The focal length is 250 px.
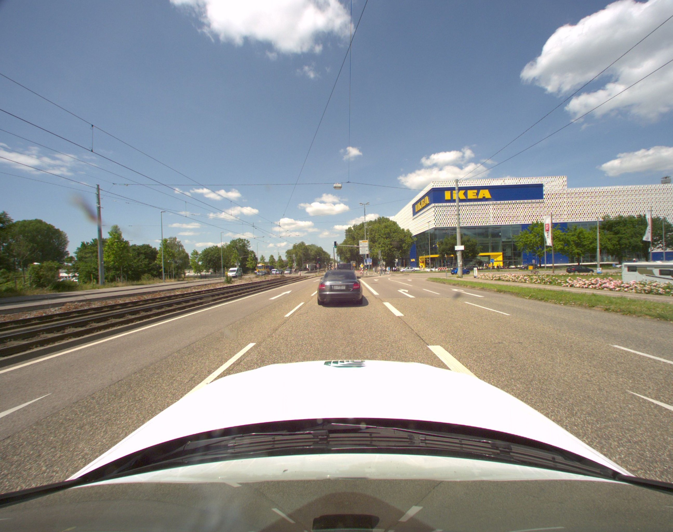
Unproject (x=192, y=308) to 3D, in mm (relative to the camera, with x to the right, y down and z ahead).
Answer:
(-6608, 1915, 11218)

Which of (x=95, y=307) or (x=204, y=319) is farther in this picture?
(x=95, y=307)

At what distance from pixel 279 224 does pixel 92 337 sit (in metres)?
25.5

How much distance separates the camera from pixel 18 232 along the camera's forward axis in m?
21.9

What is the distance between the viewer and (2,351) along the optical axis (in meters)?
5.13

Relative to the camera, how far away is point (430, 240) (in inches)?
2399

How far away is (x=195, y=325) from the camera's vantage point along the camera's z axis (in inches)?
273

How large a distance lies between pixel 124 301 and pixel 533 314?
63.5 feet

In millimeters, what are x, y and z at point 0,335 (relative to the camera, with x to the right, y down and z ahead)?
(-9009, 1844, 6660)

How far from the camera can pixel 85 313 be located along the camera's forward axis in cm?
969

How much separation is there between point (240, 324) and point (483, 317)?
6.93 meters

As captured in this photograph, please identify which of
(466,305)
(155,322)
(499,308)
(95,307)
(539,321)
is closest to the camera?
(539,321)

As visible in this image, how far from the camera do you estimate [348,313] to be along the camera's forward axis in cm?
809

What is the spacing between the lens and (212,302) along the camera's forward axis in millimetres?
12893

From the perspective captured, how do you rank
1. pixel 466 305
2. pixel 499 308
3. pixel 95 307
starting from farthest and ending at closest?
pixel 95 307 > pixel 466 305 > pixel 499 308

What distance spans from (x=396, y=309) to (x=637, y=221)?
346 ft

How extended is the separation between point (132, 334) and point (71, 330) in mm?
3494

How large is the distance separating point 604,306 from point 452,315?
5439 millimetres

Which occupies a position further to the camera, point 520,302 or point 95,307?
point 95,307

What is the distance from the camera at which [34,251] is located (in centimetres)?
2252

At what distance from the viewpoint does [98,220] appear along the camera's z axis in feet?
99.3

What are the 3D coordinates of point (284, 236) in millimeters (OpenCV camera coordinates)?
(-6774, -3316, 30248)
